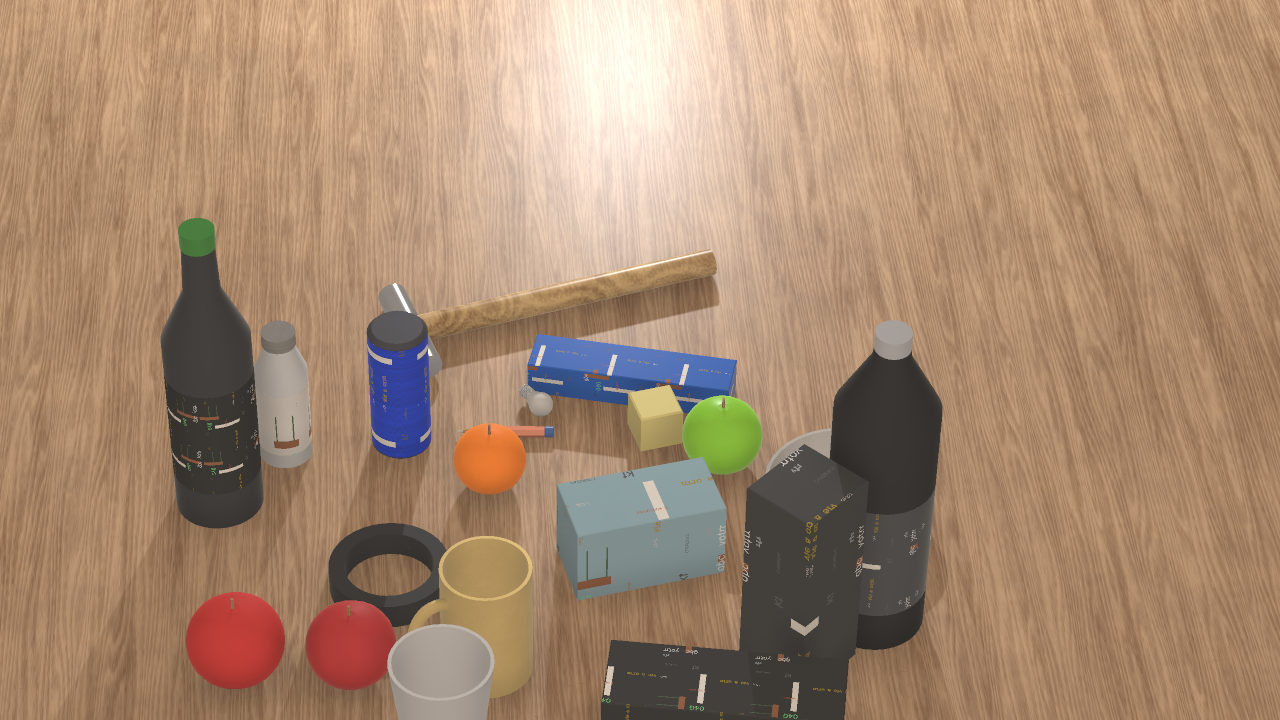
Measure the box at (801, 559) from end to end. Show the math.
Real span ≈ 17.3 cm
Edge pixels: (794, 654), (810, 448)
Span in the image = √((810 - 794)² + (654 - 448)²) = 207 px
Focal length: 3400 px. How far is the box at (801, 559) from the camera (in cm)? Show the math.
Distance from the camera = focal length · real span / span in the image = 3400 · 17.3 / 207 = 284.2 cm
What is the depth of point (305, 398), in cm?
297.6
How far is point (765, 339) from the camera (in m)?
3.16
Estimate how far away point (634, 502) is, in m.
2.87
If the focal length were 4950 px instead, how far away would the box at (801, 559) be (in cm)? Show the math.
Distance from the camera = focal length · real span / span in the image = 4950 · 17.3 / 207 = 413.7 cm
